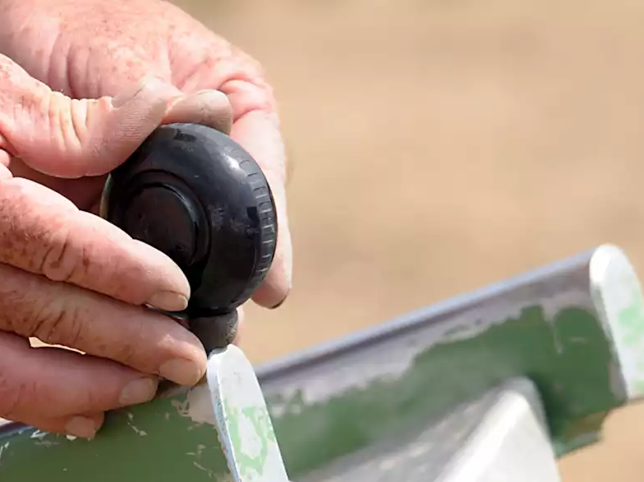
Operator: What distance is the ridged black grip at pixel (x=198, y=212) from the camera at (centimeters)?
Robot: 70.1 cm.
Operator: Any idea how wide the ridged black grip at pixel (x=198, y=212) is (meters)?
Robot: 0.057 m.
